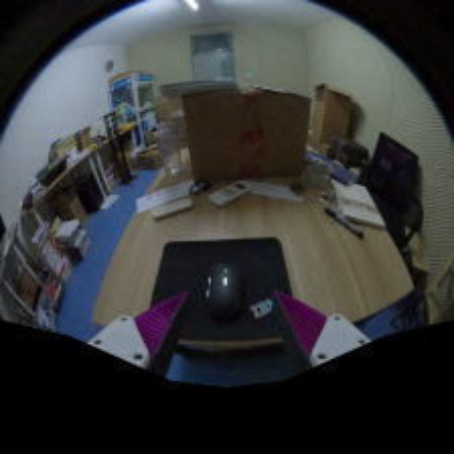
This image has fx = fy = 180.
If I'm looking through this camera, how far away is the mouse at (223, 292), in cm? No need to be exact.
~26 cm
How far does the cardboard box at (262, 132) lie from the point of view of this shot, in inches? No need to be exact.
~19 in
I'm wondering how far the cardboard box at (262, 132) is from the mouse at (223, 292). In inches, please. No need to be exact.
~18 in
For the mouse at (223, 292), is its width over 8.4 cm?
no
